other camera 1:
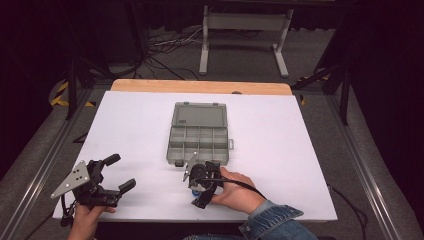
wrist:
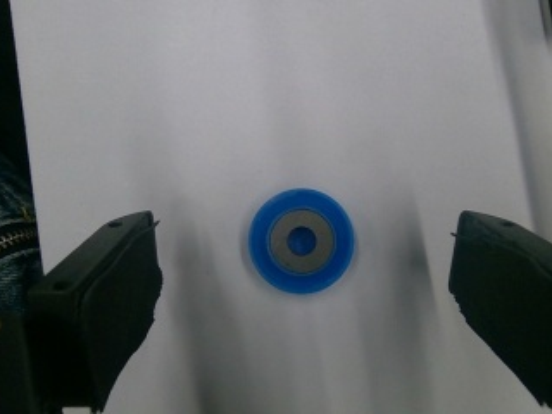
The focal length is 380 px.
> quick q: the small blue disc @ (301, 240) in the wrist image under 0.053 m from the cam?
Nope
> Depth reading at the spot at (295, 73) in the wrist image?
Its depth is about 0.113 m.
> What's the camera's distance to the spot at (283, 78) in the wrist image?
The camera is 0.113 m from the spot at (283, 78) in the wrist image.
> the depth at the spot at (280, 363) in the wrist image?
Looks like 0.111 m.
